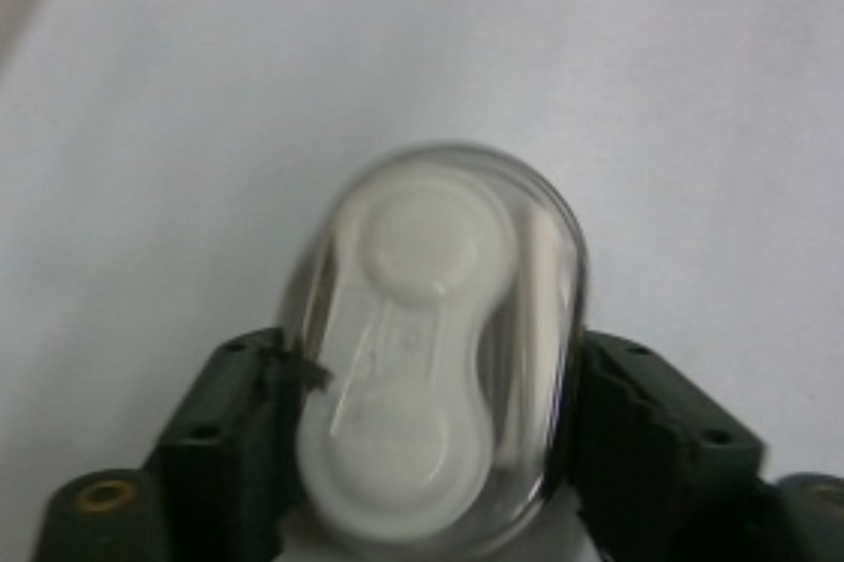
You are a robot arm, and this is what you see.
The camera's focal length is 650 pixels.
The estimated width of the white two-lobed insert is 20mm.
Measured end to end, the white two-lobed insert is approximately 50mm.
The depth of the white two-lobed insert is 83mm.
